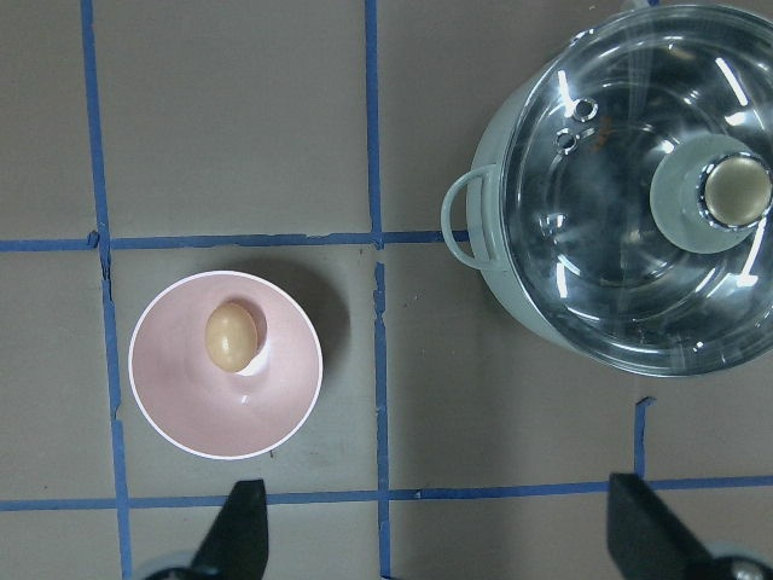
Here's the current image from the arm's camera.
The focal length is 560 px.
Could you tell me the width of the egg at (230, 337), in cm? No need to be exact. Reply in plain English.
Edge to edge, the egg at (230, 337) spans 4 centimetres.

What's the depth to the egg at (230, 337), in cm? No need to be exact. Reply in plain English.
The distance between the lens and the egg at (230, 337) is 46 centimetres.

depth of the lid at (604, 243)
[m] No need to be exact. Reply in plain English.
The distance between the lens and the lid at (604, 243) is 0.46 metres.

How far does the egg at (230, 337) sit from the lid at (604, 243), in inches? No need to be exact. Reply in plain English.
The straight-line distance between the lid at (604, 243) and the egg at (230, 337) is 12 inches.

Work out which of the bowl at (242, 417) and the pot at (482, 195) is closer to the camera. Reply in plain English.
For the bowl at (242, 417) versus the pot at (482, 195), closer to the camera is the pot.

